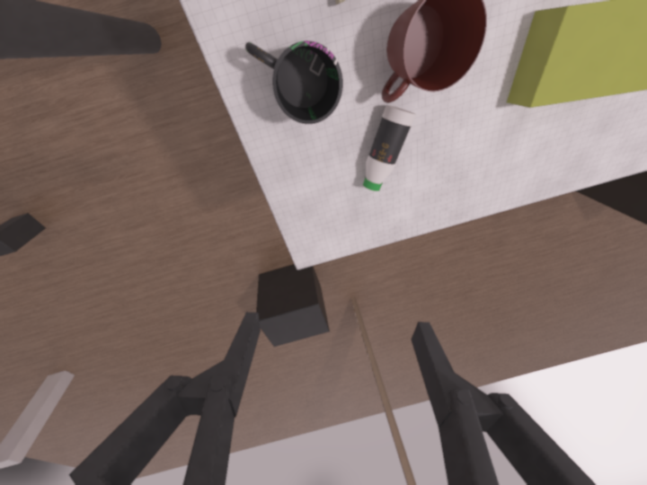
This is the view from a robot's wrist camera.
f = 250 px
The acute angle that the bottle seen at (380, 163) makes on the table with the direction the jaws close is 79 deg.
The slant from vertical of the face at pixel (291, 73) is 90 deg.
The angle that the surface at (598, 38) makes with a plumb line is 90 deg.
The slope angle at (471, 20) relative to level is 85 deg.
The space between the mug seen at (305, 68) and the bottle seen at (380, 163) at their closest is 7.9 centimeters.
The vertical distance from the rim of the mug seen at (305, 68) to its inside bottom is 6.9 centimeters.
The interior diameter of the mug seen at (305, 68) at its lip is 6.9 centimeters.
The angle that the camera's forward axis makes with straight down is 39 deg.
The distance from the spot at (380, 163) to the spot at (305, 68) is 15.7 centimeters.
